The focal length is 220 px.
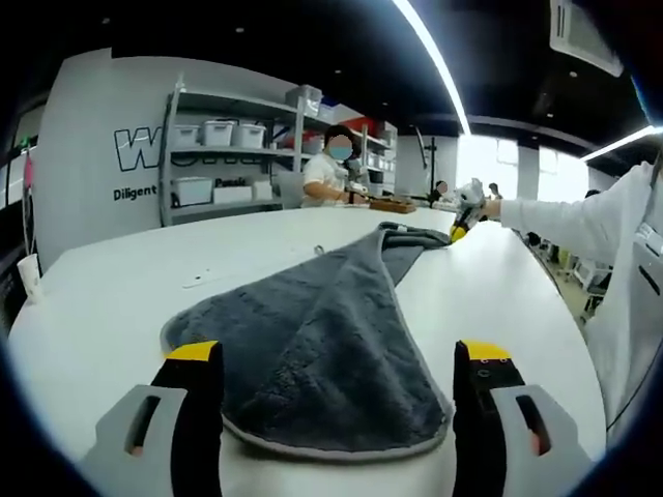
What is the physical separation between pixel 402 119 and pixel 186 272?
6.124 metres

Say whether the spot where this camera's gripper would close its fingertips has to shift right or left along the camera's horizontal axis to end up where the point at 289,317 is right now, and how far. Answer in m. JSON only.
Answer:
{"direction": "left", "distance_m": 0.048}

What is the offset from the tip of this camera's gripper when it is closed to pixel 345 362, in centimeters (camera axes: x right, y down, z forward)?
(1.0, 4.4, 4.0)

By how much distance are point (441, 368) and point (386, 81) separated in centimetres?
434.9

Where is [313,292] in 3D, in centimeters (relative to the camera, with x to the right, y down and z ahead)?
(-3.0, 5.8, 28.3)

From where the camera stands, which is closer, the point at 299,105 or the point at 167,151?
the point at 167,151

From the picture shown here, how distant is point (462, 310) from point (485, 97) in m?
4.936

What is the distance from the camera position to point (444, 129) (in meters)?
4.941

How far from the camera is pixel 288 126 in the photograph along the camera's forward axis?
114.56 inches

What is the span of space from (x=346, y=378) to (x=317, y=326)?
65mm

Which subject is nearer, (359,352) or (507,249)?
(359,352)

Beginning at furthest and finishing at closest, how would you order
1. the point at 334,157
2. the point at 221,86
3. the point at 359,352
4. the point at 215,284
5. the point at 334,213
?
the point at 221,86
the point at 334,157
the point at 334,213
the point at 215,284
the point at 359,352

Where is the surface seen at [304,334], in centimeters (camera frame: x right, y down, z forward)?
(-3.0, 8.0, 19.2)

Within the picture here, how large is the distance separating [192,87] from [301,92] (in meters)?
1.437

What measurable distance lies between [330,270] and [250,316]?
165 mm

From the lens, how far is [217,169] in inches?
88.83

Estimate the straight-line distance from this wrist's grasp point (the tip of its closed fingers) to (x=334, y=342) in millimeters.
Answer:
68

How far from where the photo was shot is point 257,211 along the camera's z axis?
280.6 centimetres

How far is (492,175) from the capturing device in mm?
4541

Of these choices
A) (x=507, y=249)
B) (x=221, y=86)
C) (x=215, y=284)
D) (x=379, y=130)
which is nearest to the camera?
(x=215, y=284)

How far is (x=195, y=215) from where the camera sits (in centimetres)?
210.9

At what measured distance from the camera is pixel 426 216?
4.057ft

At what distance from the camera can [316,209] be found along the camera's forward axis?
1.245m

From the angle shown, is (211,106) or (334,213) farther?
(211,106)

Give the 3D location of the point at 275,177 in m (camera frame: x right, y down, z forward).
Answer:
(-0.834, -0.967, 2.823)

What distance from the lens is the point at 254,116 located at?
2365mm

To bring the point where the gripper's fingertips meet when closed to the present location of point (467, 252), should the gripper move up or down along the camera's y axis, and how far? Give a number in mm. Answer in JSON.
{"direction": "up", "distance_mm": 39}
